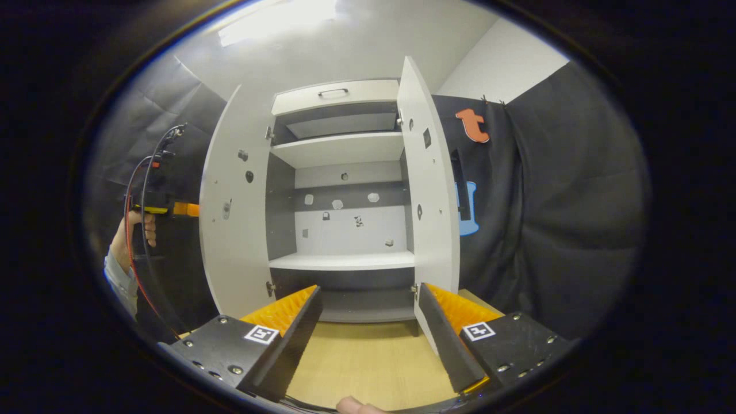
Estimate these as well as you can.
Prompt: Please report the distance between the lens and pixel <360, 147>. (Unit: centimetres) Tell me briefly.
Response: Seen from the camera, pixel <360, 147> lies at a depth of 61.8 cm.

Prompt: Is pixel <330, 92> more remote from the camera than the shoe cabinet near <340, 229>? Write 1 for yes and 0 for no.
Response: 0

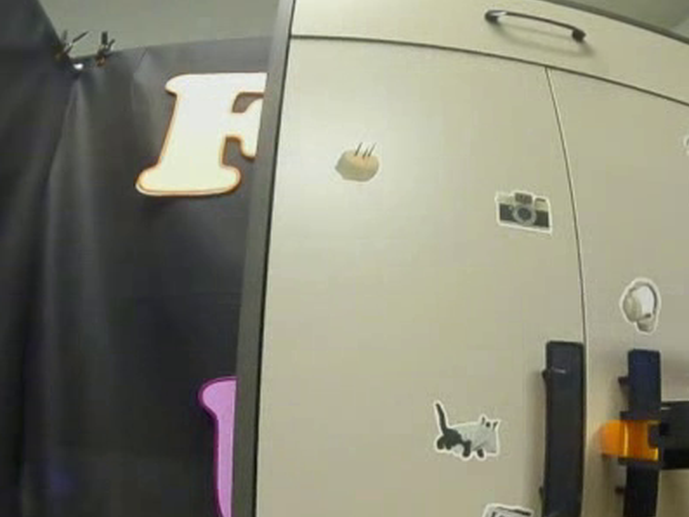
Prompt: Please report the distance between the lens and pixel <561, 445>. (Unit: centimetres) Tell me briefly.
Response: Seen from the camera, pixel <561, 445> lies at a depth of 37.6 cm.

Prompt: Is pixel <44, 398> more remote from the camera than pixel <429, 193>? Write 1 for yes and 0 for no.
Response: 1

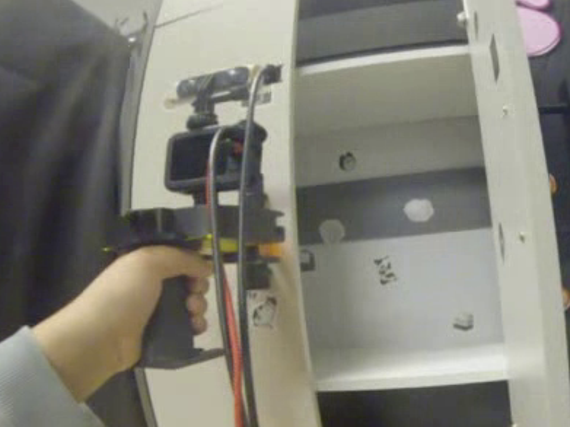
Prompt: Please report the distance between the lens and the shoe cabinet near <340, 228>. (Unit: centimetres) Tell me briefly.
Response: Seen from the camera, the shoe cabinet near <340, 228> lies at a depth of 85.7 cm.

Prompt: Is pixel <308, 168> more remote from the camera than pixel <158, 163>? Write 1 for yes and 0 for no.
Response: 1

